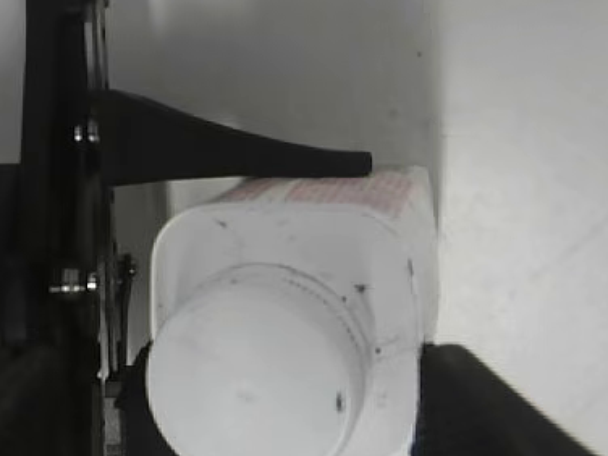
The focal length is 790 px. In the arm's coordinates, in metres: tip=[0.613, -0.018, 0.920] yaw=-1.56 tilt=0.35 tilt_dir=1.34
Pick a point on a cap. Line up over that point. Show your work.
Cap: at (249, 385)
Going straight down, the gripper lands at: (267, 363)
Error right in the image ≈ -0.002 m
Error up in the image ≈ -0.004 m
Image right, in the arm's axes = (cos(yaw), sin(yaw)) = (cos(-1.56), sin(-1.56)) = (0.011, -1.000)
Image up, in the arm's axes = (-sin(yaw), cos(yaw)) = (1.000, 0.011)
Move = error right × image right + error up × image up = -0.002 × (0.011, -1.000) + (-0.004) × (1.000, 0.011) = (-0.004, 0.002) m
New position = tip + move = (0.613, -0.018) + (-0.004, 0.002) = (0.609, -0.016) m
Length of the move = √((-0.004)² + 0.002²) = 0.004 m
Lined up already (within 0.02 m)? 0.004 < 0.02, so yes
